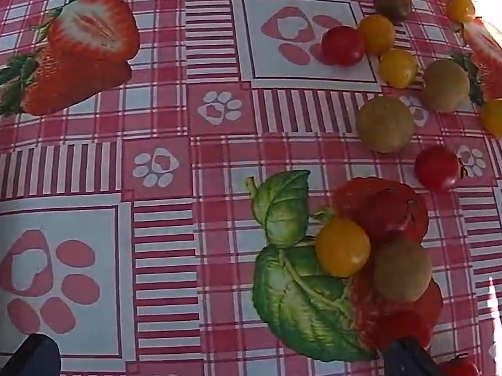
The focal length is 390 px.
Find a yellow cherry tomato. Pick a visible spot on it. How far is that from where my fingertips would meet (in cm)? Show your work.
Where the fingertips would meet: at (219, 327), depth ≈ 13.1 cm
Yellow cherry tomato: at (341, 242), depth ≈ 14.2 cm
Ahead = object depth − fingertip depth = 14.2 − 13.1 = 1.1 cm
Right of the fingertips ≈ 4.6 cm
Down from the fingertips ≈ -2.8 cm
Distance = √(ahead² + right² + down²) = √(1.1² + 4.6² + (-2.8)²) = 5.5 cm
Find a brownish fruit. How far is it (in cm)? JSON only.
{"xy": [400, 263], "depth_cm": 13.8}
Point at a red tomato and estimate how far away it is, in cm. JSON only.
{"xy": [341, 42], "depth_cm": 16.8}
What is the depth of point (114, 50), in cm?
18.0
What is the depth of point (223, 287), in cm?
15.2
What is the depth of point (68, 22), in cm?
18.4
